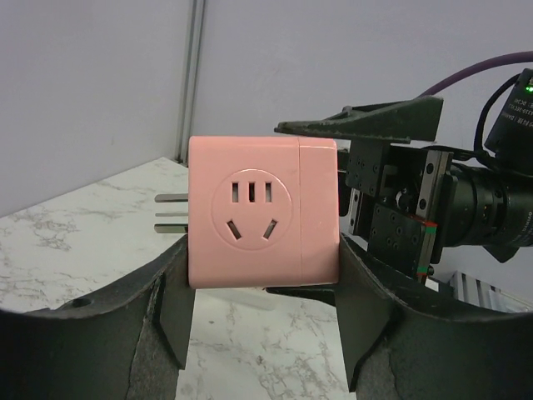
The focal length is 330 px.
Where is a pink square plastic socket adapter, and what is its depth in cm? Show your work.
Position in the image: (263, 197)
Edge pixels: (264, 137), (264, 286)
Span in the image = 286 − 137 = 149 px
True span ≈ 5.7 cm
Distance from the camera = focal length × true span / span in the image = 330 × 5.7 / 149 = 12.6 cm
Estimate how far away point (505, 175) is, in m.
0.21
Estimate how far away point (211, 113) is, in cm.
81.4
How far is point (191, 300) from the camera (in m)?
0.12
